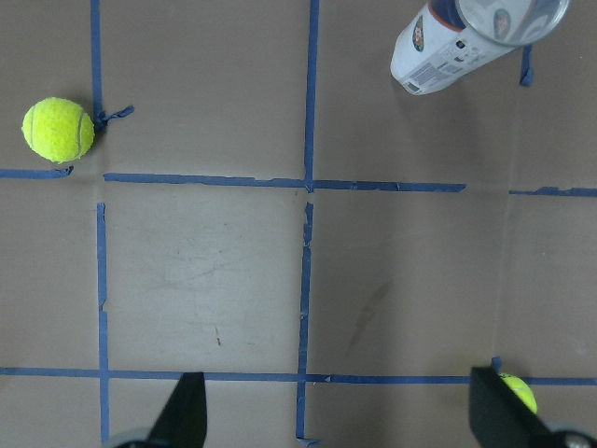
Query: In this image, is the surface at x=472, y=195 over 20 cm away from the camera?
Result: yes
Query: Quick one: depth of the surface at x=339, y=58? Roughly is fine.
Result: roughly 48 cm
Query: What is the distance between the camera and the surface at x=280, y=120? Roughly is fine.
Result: roughly 49 cm
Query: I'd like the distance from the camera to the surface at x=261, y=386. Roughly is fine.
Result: roughly 53 cm
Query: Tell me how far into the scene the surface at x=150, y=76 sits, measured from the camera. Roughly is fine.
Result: roughly 48 cm
